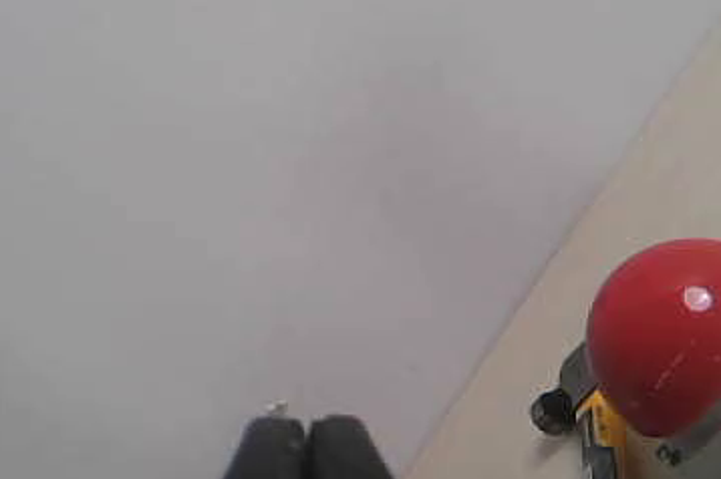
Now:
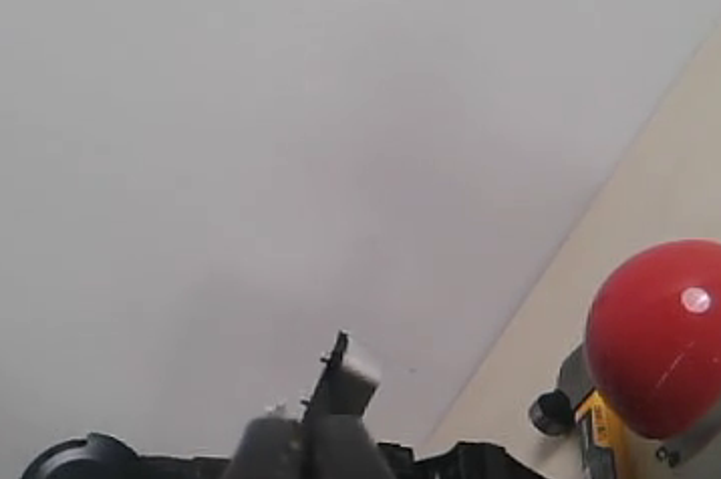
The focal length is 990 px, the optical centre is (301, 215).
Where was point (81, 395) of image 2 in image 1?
[81, 394]
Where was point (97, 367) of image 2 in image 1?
[97, 366]
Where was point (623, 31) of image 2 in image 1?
[624, 30]
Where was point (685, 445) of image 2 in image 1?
[686, 444]
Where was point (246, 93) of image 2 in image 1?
[247, 92]
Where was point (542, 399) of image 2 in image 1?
[544, 398]
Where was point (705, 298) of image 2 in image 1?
[707, 297]
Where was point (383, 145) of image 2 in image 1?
[384, 144]
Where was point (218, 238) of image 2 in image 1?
[218, 237]
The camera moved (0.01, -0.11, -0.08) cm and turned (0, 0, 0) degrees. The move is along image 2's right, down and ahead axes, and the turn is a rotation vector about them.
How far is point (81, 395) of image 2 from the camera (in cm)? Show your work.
Match in image 1: (81, 394)
Lens distortion: small
Without the rotation = (81, 394) rotated by (0, 0, 0) degrees = (81, 394)
Parallax in y = 394 - 395 = -1 px, too small to triangulate
Depth by eye ≈ 76.5 cm
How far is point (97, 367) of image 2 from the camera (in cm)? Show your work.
Match in image 1: (97, 366)
Lens distortion: small
Without the rotation = (97, 366) rotated by (0, 0, 0) degrees = (97, 366)
Parallax in y = 366 - 367 = -1 px, too small to triangulate
Depth by eye ≈ 75.2 cm
